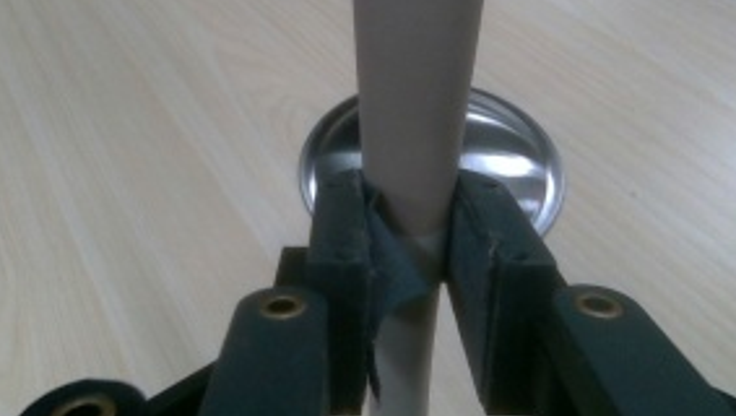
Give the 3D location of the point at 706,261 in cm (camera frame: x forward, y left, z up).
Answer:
(28.0, -16.5, -2.6)

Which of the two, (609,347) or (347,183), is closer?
(609,347)

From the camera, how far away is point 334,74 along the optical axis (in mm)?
371

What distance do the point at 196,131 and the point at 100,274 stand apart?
10.4 centimetres

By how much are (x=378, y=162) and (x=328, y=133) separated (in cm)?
24.7

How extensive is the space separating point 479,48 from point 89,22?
0.291 metres

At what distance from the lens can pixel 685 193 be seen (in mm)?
306

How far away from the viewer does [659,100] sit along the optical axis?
0.350 meters

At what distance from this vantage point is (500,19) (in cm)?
40.6

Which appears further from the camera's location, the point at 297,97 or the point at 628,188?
the point at 297,97

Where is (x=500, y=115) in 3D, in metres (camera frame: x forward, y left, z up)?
(0.334, -0.078, 0.055)

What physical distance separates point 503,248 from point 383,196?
0.90 inches

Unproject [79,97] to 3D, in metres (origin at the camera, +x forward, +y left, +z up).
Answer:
(0.364, 0.191, 0.073)

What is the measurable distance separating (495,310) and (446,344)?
0.616 feet

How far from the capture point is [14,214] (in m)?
0.307

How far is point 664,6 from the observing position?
413 millimetres

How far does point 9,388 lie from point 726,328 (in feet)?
1.053

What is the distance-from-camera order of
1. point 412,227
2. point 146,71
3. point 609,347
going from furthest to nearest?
point 146,71 → point 412,227 → point 609,347

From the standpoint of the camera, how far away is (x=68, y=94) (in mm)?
365

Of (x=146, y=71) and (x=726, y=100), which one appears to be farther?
(x=146, y=71)

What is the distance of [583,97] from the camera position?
352 millimetres

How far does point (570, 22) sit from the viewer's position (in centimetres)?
40.2

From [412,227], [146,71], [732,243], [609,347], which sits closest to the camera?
[609,347]
